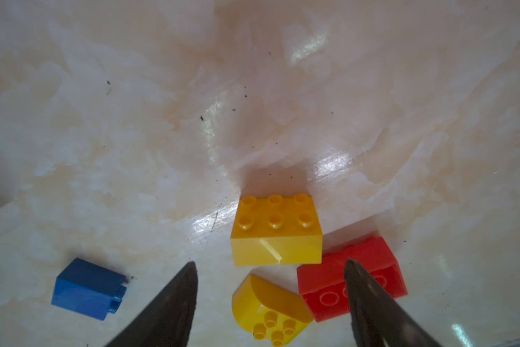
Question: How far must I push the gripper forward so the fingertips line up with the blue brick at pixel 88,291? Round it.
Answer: I'd say 1 inch.

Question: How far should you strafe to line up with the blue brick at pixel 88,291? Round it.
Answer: Probably 5 inches to the left.

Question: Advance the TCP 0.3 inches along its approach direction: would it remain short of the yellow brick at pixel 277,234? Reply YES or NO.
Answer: YES.

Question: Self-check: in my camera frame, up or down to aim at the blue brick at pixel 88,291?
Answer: Should be down.

